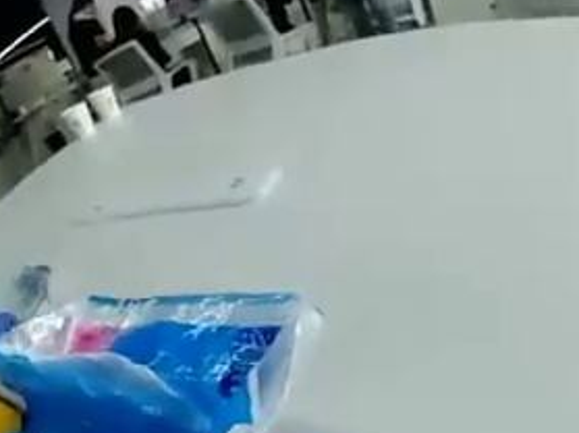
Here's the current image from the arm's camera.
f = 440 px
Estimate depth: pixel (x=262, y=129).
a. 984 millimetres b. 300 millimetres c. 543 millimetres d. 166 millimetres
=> c. 543 millimetres
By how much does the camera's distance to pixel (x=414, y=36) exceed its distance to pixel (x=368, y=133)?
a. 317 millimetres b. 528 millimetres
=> a. 317 millimetres
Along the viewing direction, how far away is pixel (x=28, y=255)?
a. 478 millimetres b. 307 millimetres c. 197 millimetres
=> a. 478 millimetres
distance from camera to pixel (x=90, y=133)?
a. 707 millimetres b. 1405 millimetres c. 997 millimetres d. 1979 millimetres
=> c. 997 millimetres
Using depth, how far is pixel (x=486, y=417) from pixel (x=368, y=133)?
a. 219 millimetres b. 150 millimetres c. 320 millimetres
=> c. 320 millimetres
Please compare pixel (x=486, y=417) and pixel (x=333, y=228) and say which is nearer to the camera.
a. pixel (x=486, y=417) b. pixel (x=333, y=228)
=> a. pixel (x=486, y=417)
